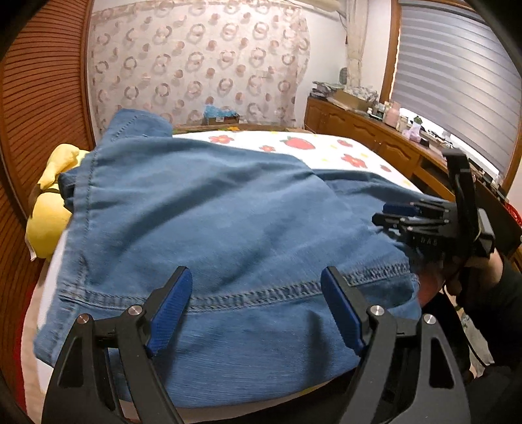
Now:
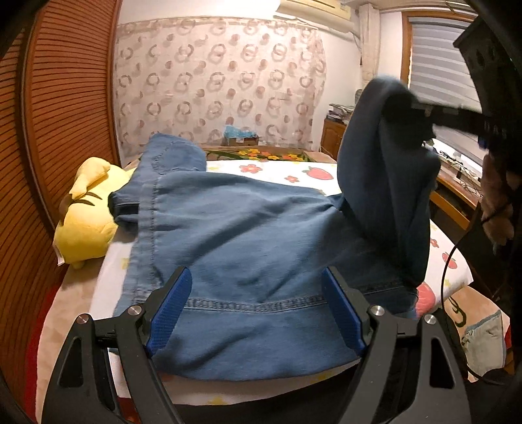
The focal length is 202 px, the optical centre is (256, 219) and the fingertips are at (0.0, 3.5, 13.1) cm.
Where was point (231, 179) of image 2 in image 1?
[186, 144]
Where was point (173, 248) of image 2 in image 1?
[105, 230]
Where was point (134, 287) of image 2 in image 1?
[64, 279]
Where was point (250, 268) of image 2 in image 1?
[200, 250]
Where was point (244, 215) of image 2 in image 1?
[196, 183]
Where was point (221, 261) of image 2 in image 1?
[162, 242]
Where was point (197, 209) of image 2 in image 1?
[140, 180]
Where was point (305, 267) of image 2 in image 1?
[276, 249]
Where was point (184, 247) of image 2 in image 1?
[116, 228]
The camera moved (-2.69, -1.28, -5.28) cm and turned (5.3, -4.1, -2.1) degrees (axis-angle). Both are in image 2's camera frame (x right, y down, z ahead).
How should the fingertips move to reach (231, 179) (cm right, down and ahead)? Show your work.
In image 1: (186, 144)
Lens distortion: too large to triangulate
Estimated depth ≈ 27.0 cm
Right of the camera ≈ -3.5 cm
Down from the camera ≈ -5.4 cm
From the fingertips = (right, down, depth) - fingertips = (-3.5, -5.4, 27.0) - (0.0, 3.5, 13.1) = (-3.5, -8.9, 13.9) cm
Between the fingers? no
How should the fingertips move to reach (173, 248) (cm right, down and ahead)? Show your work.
In image 1: (105, 230)
Lens distortion: too large to triangulate
Estimated depth ≈ 18.6 cm
Right of the camera ≈ -8.2 cm
Down from the camera ≈ 2.9 cm
From the fingertips = (right, down, depth) - fingertips = (-8.2, 2.9, 18.6) - (0.0, 3.5, 13.1) = (-8.2, -0.6, 5.5) cm
Between the fingers? no
